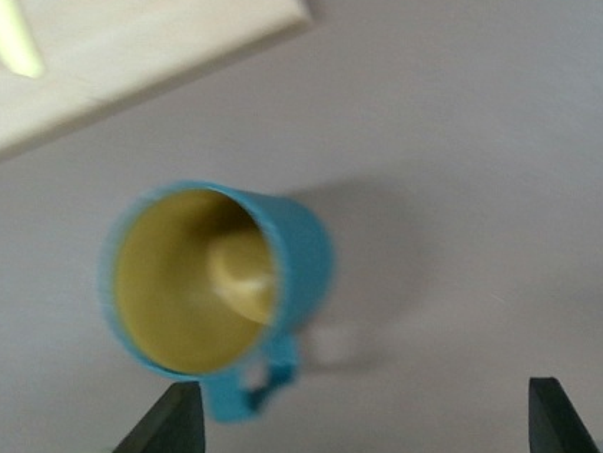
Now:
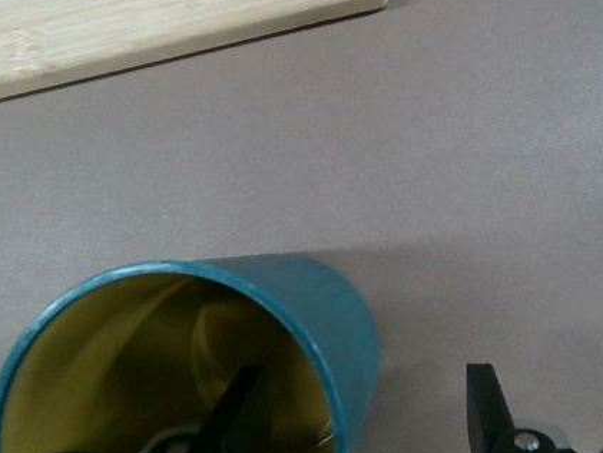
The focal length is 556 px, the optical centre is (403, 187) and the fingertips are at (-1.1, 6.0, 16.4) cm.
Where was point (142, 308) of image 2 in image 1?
[178, 234]
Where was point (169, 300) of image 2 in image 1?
[194, 230]
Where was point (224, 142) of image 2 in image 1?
[216, 133]
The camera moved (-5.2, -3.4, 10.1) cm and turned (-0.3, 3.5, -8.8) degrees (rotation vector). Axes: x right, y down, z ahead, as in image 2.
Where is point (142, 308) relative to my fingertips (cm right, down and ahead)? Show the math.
Match in image 1: (178, 234)
Lens distortion: small
Without the rotation = (178, 234) rotated by (0.3, -3.5, 8.8) degrees = (133, 194)
Parallax in y = 194 - 308 = -114 px
Pixels from centre = 194 - 187 = 7 px
Depth = (focal length * move down - pixels from centre * move ahead) / parallax = (556 * (-3.4) - 7 * 10.1) / (-114) = (-1890.4 - 70.7) / (-114) = -1961.1 / (-114) = 17.2 cm
Right of the camera = (x - centre x) * depth / focal length = (142 - 403) * 17.2 / 556 = -8.1 cm
Down from the camera = (y - centre y) * depth / focal length = (308 - 187) * 17.2 / 556 = 3.7 cm
From the fingertips = (right, down, depth) - fingertips = (-8.1, 3.7, 17.2) - (-1.1, 6.0, 16.4) = (-7.0, -2.3, 0.8) cm
Between the fingers? no
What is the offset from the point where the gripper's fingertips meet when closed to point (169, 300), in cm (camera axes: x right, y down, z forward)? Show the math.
Match in image 1: (194, 230)
Lens distortion: small
Without the rotation = (194, 230) rotated by (0.3, -3.5, 8.8) degrees = (150, 192)
Parallax in y = 192 - 300 = -108 px
Pixels from centre = 192 - 187 = 5 px
Depth = (focal length * move down - pixels from centre * move ahead) / parallax = (556 * (-3.4) - 5 * 10.1) / (-108) = (-1890.4 - 50.5) / (-108) = -1940.9 / (-108) = 18.0 cm
Right of the camera = (x - centre x) * depth / focal length = (169 - 403) * 18.0 / 556 = -7.6 cm
Down from the camera = (y - centre y) * depth / focal length = (300 - 187) * 18.0 / 556 = 3.7 cm
From the fingertips = (right, down, depth) - fingertips = (-7.6, 3.7, 18.0) - (-1.1, 6.0, 16.4) = (-6.5, -2.3, 1.6) cm
Between the fingers? no
